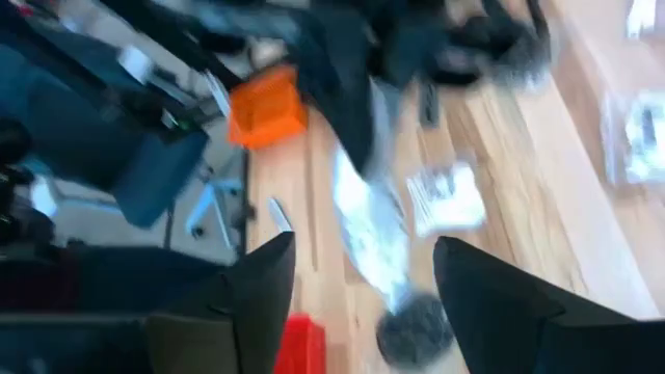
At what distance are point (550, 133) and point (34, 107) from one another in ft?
5.463

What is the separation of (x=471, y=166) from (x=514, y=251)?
0.115 metres

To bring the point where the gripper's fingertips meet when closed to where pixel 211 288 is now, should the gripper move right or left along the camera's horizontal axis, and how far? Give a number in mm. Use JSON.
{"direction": "left", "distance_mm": 35}

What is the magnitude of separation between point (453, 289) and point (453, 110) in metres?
0.418

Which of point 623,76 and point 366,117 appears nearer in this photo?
point 366,117

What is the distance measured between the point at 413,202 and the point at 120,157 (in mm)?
1532

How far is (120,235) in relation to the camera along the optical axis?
93.86 inches

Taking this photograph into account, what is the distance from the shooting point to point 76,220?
283.3 centimetres

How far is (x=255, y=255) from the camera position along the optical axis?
85mm

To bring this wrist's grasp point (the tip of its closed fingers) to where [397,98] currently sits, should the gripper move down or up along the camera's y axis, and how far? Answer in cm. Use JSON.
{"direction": "up", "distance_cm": 6.2}

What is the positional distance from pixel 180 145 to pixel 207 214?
2.186 ft

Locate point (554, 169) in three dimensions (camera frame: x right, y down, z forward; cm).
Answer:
(24.6, -2.1, 37.2)

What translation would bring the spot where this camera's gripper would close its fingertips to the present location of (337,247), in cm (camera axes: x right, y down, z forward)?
(-0.4, 6.6, 37.7)

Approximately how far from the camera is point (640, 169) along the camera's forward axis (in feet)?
1.071

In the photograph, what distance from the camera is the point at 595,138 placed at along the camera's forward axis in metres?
0.361

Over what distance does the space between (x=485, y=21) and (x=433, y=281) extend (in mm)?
296

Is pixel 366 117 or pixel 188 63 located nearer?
pixel 366 117

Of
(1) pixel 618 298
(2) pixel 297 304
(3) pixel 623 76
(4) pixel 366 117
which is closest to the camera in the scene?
(4) pixel 366 117

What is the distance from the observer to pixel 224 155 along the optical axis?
192.4 cm

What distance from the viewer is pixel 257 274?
73mm

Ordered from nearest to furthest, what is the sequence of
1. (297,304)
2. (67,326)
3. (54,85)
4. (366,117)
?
(67,326), (366,117), (297,304), (54,85)

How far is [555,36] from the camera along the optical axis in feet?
1.379

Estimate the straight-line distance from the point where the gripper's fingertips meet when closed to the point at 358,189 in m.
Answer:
0.061

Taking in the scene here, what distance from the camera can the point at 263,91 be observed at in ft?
2.092

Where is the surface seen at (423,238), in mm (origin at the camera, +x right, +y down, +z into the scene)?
(114, 63, 425)

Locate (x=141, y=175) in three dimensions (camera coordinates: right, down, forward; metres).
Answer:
(-0.829, -0.060, 1.453)

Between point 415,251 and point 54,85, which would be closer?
point 415,251
